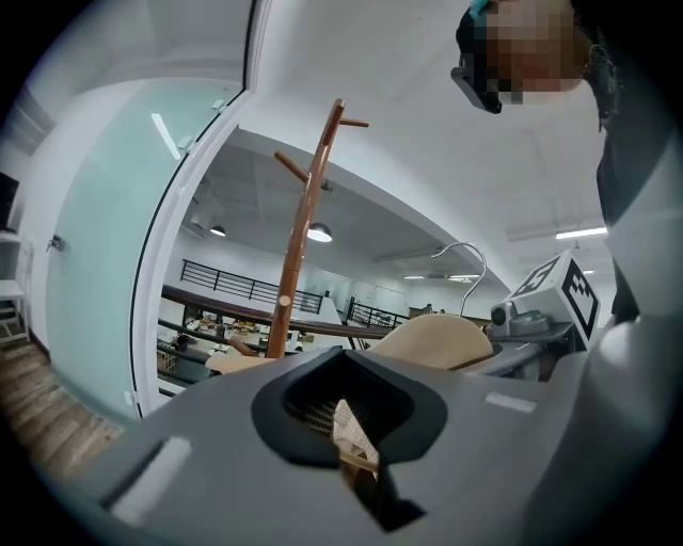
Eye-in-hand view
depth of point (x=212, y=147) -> 0.67 metres
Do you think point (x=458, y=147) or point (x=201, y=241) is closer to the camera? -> Point (x=458, y=147)
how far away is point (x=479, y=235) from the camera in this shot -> 2.18 metres
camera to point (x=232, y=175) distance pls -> 3.49 metres
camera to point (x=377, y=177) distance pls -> 1.30 metres
